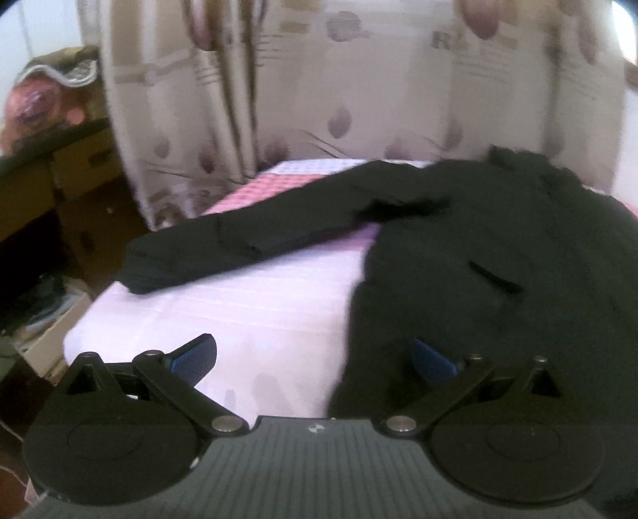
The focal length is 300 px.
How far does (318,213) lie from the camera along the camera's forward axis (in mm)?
321

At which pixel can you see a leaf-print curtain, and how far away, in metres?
[359,88], 0.562 metres

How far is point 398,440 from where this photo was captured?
5.4 cm

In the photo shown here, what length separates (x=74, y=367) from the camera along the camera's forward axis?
68 mm

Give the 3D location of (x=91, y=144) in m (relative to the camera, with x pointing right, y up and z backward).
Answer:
(-0.574, 0.306, -0.545)

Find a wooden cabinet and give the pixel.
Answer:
(48, 180)

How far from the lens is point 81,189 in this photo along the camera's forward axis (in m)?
0.555

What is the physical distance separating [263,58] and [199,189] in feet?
1.426

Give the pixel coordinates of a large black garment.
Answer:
[518, 248]

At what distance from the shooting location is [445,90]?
1.657ft

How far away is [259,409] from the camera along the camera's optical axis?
0.563ft

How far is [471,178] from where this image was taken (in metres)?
0.390

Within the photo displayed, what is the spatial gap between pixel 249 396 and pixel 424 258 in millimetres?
187

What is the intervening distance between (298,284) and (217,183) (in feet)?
2.009

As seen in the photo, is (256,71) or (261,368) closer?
(261,368)

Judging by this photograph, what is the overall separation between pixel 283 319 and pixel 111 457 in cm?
20.3

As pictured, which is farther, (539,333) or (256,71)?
(256,71)

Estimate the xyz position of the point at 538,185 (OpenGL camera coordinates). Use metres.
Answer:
(0.399, 0.143, -0.412)

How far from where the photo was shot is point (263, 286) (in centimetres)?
28.1

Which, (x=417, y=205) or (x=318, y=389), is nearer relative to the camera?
(x=318, y=389)
